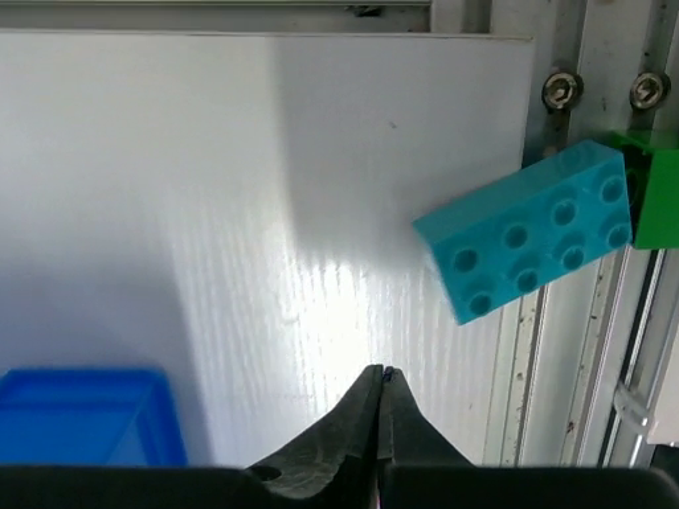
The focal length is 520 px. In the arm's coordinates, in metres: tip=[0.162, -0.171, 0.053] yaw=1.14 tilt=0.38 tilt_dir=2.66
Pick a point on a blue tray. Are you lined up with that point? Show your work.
Blue tray: pixel (37, 417)
Spot straight below the gripper: (385, 310)
Offset right in the picture ≈ -0.116 m
Offset up in the picture ≈ -0.023 m
Picture right, in the arm's axes = (cos(yaw), sin(yaw)) = (cos(1.14), sin(1.14)) = (0.418, 0.909)
Picture up, in the arm's axes = (-sin(yaw), cos(yaw)) = (-0.909, 0.418)
Move = offset right × picture right + offset up × picture up = -0.116 × (0.418, 0.909) + (-0.023) × (-0.909, 0.418) = (-0.028, -0.115) m
Target = tip + move = (0.162, -0.171) + (-0.028, -0.115) = (0.134, -0.286) m
Length of the move = √((-0.028)² + (-0.115)²) = 0.118 m
Lined up (within 0.02 m)? 0.118 ≥ 0.02, so no
